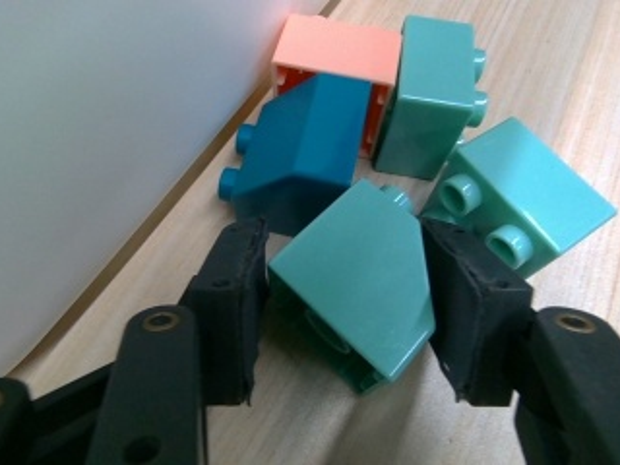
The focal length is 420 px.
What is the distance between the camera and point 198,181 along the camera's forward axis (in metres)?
0.125

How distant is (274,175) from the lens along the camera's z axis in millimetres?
96

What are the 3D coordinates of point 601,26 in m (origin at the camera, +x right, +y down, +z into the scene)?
(0.115, -0.082, 0.165)

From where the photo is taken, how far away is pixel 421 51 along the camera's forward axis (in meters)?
0.109

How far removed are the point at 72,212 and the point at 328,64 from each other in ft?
0.225

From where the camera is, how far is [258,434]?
96mm

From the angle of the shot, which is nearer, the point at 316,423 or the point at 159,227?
the point at 316,423

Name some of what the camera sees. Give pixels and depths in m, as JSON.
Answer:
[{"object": "teal block", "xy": [353, 281], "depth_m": 0.082}]

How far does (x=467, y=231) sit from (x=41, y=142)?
0.081 m

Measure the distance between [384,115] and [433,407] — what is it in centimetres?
7.5

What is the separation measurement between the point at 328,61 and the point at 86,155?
62mm

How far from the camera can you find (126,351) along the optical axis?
62 mm

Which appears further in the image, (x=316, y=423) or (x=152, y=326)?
(x=316, y=423)

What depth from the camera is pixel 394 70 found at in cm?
10.7

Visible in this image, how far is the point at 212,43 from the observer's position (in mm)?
96

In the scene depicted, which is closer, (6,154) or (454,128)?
(6,154)

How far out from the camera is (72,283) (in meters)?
0.096

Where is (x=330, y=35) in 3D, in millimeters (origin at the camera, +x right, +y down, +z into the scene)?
(5, -53, 112)
